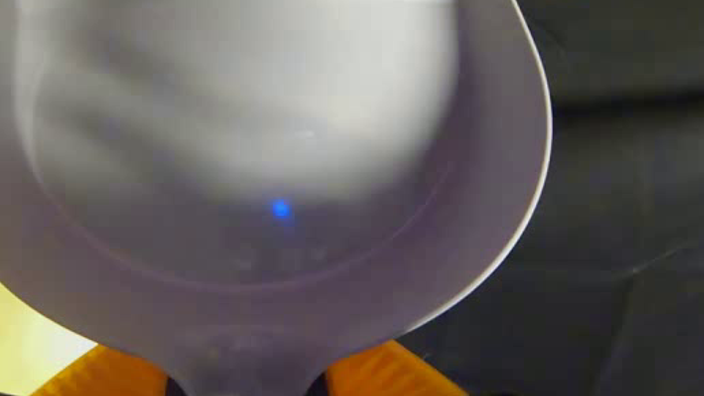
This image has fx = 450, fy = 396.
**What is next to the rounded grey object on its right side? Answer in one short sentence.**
A dark, creased surface is next to it on the right.

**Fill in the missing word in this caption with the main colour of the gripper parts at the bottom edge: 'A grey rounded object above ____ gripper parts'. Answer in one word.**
Orange

**From this vantage point, how far off is the surface at [161, 154]? In inches, please. Number only.**
5.8

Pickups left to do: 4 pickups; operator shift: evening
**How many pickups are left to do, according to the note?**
4 pickups

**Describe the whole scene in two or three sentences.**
A large, smooth, greyish-purple object with a rounded, pale rim fills most of the view, with a blurry pale sheen and a small bright blue spot on it. Orange gripper parts show at the bottom edge, and a bright yellowish patch is at the lower left. The right side is a dark, creased surface.

